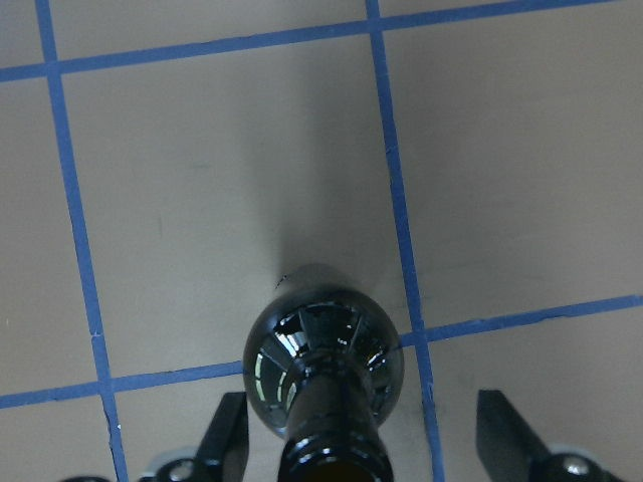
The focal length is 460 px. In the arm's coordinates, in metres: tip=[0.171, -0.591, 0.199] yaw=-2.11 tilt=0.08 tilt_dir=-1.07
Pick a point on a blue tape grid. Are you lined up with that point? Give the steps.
Blue tape grid: at (376, 24)
Going straight down, the gripper lands at: (360, 409)
Error right in the image ≈ 0.037 m
Error up in the image ≈ 0.216 m
Image right, in the arm's axes = (cos(yaw), sin(yaw)) = (cos(-2.11), sin(-2.11)) = (-0.513, -0.858)
Image up, in the arm's axes = (-sin(yaw), cos(yaw)) = (0.858, -0.513)
Move = error right × image right + error up × image up = 0.037 × (-0.513, -0.858) + 0.216 × (0.858, -0.513) = (0.166, -0.143) m
Goal = tip + move = (0.171, -0.591) + (0.166, -0.143) = (0.337, -0.734) m
Length of the move = √(0.166² + (-0.143)²) = 0.219 m
Lined up (within 0.02 m)? 0.219 ≥ 0.02, so no
